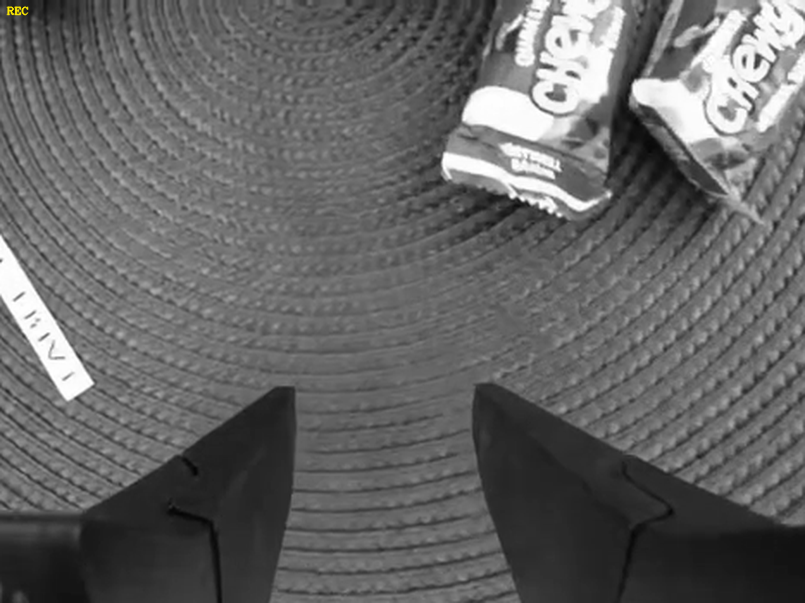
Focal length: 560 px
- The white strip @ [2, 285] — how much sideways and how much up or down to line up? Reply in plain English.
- Depth aside, aligning with the white strip @ [2, 285] needs a move of 10.7 cm to the left and 0.9 cm up.
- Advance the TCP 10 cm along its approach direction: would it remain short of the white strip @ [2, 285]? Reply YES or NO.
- NO
